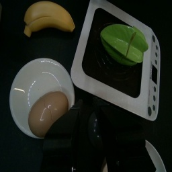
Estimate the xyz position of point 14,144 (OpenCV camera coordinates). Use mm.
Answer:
(-111, 67, 160)

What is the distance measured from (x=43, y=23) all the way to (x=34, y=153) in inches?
6.60

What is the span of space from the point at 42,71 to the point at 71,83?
5.1 cm

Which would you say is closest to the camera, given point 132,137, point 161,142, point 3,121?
point 132,137

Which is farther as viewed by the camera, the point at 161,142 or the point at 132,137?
the point at 161,142

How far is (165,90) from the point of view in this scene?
9.62 inches

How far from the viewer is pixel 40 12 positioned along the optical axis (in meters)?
0.18

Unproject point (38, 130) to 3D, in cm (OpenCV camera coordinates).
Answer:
(-6.5, 4.5, 14.2)

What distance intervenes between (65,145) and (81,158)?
12.6 cm

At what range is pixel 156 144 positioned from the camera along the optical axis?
0.703 feet

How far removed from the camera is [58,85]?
18.4 cm

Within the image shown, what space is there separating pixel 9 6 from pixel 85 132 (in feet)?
0.74

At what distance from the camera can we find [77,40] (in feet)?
0.71

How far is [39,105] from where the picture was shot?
0.477ft

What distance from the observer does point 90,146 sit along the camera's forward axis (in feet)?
0.61

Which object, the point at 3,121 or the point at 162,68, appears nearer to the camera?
the point at 3,121

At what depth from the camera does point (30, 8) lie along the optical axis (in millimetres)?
183
